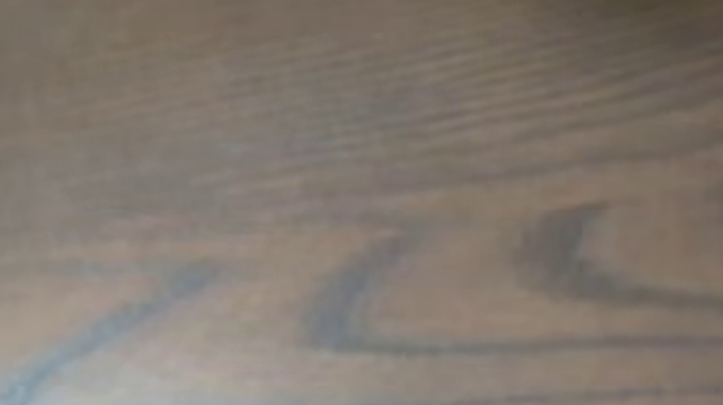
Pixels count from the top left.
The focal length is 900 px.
the depth at the spot at 310,219? Answer in mm. Number only.
381
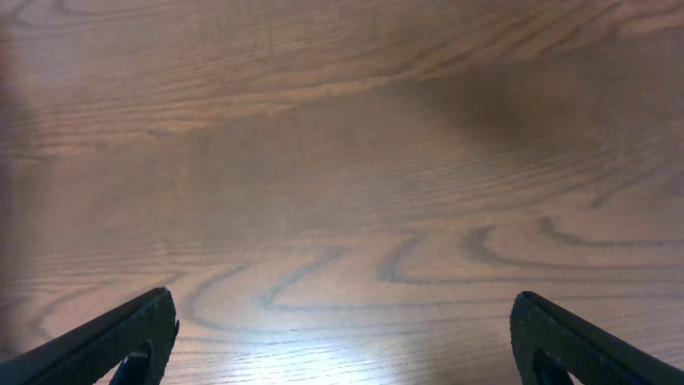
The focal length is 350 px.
the depth at the spot at 332,143? Answer in mm. Number only.
411
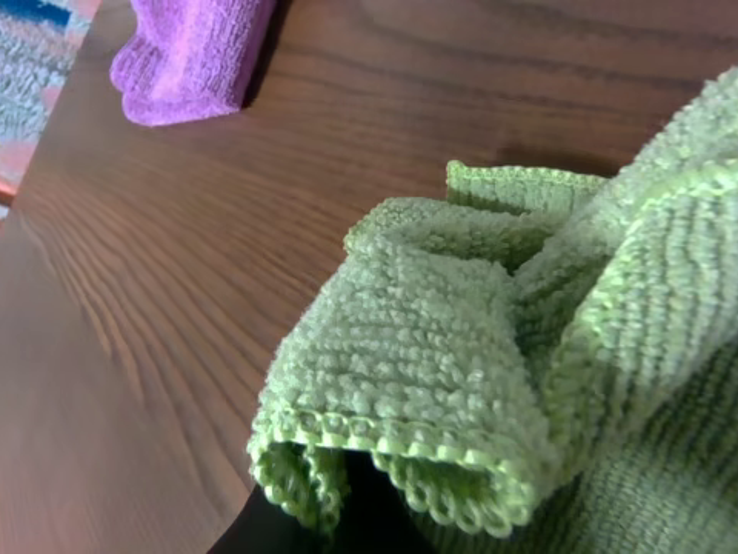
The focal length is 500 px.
the depth at the spot at 39,256? Answer in mm. Number only.
458
